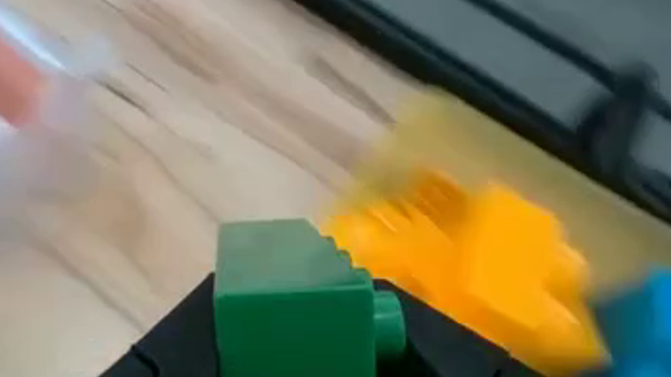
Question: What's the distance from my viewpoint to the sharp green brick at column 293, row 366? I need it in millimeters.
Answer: I'd estimate 74 millimeters.

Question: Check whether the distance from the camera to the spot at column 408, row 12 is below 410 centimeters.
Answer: yes

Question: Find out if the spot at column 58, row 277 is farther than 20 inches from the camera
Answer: no

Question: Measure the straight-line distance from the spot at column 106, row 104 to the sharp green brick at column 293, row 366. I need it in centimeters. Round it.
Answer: Around 31 centimeters, point to point.

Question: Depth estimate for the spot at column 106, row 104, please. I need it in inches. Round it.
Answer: 14 inches from the camera.

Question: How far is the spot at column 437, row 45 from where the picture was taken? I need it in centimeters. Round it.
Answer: Its depth is about 43 centimeters.

